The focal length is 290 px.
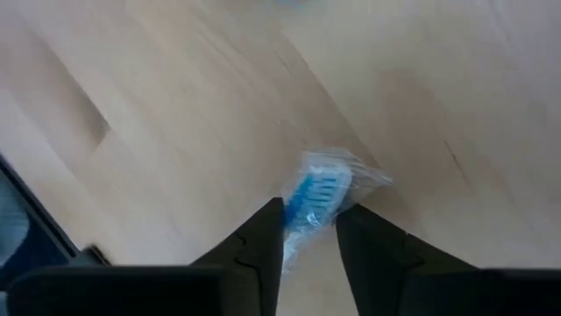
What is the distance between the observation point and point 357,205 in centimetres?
9.5

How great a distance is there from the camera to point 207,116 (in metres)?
0.120

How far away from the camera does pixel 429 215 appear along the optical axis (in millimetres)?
101

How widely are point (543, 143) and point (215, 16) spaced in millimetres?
115

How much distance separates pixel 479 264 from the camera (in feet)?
0.327

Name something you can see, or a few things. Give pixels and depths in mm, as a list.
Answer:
- blue-headed toothbrush [313,197]: 95 mm

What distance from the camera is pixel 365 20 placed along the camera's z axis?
89mm

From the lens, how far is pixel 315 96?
0.102 metres

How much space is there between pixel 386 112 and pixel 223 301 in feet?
0.263

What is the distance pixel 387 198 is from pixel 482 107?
4.2 centimetres

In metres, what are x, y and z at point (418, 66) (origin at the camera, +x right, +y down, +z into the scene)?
(0.043, -0.029, 0.087)

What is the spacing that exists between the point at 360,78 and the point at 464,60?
3.0 cm

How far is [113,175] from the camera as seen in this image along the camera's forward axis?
153 mm

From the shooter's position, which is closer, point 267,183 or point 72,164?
point 267,183

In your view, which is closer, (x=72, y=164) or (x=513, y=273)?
(x=513, y=273)

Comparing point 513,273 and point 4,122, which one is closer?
point 513,273

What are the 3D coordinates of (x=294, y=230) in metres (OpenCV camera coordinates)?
(0.005, 0.025, 0.101)

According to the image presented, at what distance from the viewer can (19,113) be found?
0.165 metres
